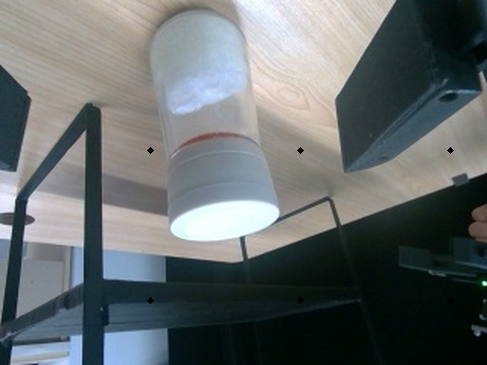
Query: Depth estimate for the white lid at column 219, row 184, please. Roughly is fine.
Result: I'd say 15 cm.
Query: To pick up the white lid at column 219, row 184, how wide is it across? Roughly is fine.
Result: About 5 cm across.
